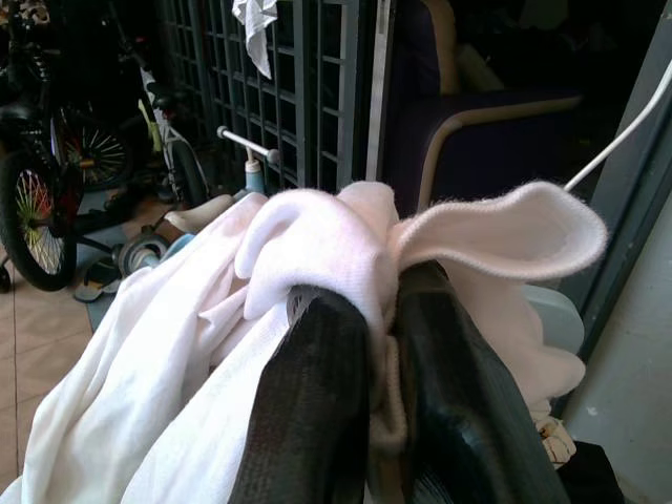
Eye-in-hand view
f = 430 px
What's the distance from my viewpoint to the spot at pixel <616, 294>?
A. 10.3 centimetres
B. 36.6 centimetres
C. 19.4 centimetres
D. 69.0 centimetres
D.
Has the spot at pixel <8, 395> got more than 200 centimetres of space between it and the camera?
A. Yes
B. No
B.
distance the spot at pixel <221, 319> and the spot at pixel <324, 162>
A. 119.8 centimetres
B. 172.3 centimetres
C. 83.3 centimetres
A.
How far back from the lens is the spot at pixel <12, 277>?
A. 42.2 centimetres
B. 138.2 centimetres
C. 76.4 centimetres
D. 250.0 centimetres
B.
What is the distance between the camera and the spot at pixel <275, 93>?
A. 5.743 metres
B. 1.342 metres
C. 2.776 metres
B.
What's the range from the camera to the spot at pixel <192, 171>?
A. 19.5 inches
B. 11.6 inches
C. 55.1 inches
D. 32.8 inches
C.
